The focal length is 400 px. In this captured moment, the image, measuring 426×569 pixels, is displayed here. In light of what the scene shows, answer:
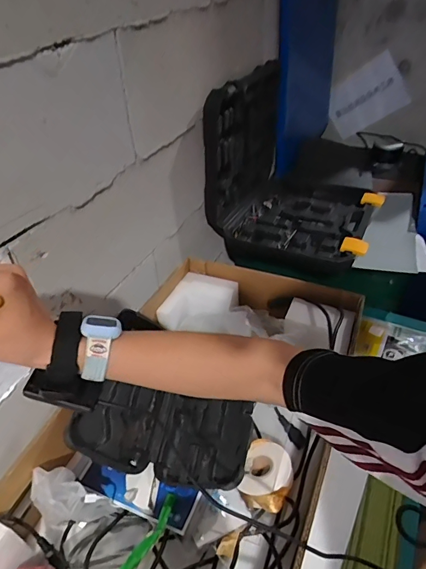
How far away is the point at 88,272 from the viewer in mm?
729

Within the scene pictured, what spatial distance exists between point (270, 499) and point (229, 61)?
913 millimetres

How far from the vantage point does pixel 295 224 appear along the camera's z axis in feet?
3.583

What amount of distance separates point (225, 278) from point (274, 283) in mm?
109

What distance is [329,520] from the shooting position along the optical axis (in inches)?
26.13

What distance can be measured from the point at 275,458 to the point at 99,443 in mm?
276

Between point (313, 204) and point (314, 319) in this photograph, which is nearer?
point (314, 319)

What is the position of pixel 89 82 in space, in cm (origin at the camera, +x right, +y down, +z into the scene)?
(-17.8, -29.2, 58.4)

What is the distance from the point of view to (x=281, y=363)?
0.387 metres

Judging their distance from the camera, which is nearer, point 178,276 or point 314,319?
point 314,319

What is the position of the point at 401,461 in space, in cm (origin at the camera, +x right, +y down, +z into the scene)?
(13.8, 12.9, 29.6)

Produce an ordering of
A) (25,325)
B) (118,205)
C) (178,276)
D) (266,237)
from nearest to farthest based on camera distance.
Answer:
(25,325) → (118,205) → (178,276) → (266,237)

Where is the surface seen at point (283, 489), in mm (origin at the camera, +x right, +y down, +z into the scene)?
(105, 307, 605)

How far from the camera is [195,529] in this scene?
583mm

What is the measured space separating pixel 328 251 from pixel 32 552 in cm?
81.2

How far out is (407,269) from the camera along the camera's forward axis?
37.48 inches

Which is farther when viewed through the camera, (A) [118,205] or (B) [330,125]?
(B) [330,125]

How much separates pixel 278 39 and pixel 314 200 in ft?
1.641

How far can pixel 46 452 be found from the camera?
0.602m

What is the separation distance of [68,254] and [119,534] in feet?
1.466

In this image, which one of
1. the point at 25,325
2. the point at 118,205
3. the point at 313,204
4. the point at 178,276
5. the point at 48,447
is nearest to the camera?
the point at 25,325

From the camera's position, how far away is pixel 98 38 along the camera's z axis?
0.590m

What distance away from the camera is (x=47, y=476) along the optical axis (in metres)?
0.553
